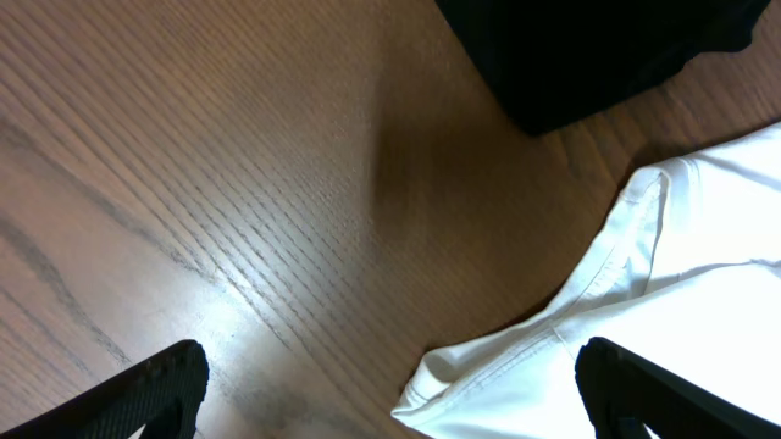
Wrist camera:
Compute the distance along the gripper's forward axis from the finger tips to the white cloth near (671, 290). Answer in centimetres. Only counting the approach direction, the white cloth is forward of the fingertip plane by 10.7 cm.
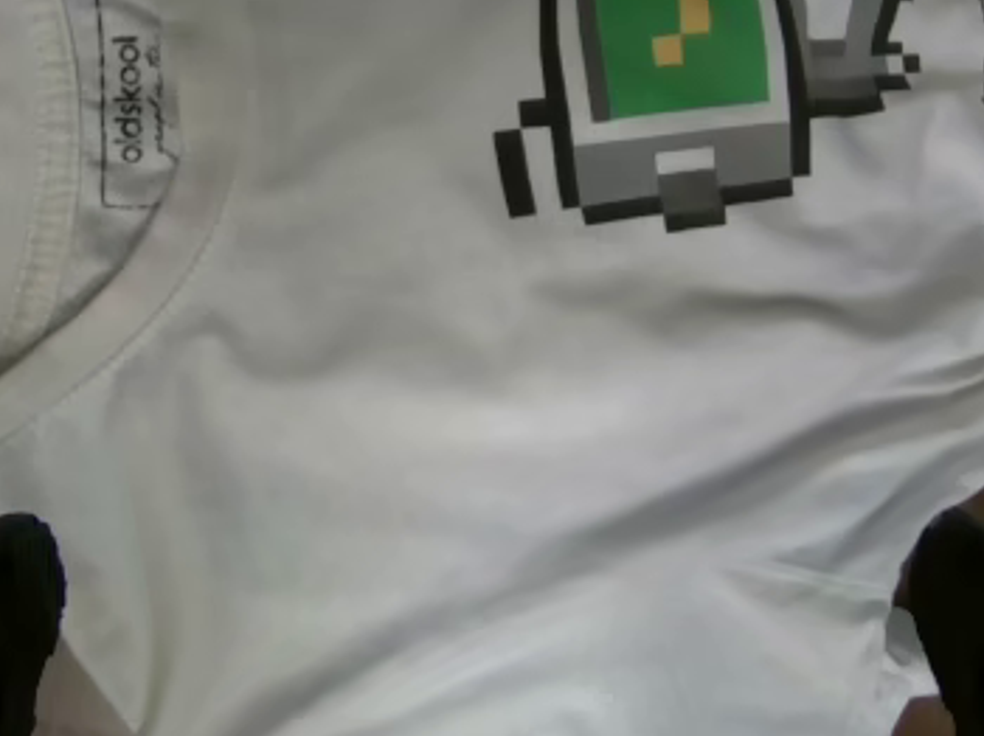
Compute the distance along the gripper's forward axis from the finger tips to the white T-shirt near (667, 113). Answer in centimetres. Only counting the approach direction, the white T-shirt is forward of the fingertip plane by 19.6 cm.
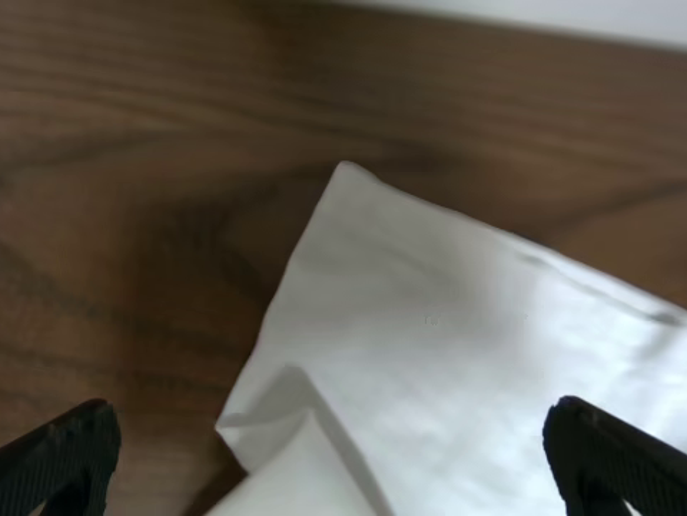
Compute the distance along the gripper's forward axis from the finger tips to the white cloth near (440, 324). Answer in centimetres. Only counting the approach direction, the white cloth is forward of the fingertip plane by 7.2 cm.
